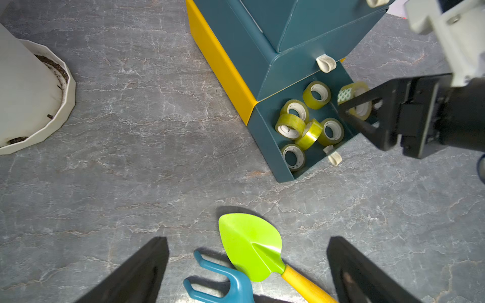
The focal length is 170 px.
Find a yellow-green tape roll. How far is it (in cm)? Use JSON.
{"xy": [317, 86], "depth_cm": 32.7}
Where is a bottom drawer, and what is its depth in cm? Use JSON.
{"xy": [270, 141], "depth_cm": 23.9}
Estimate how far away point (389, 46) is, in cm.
43.1
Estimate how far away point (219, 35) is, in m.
0.224
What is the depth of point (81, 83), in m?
0.269
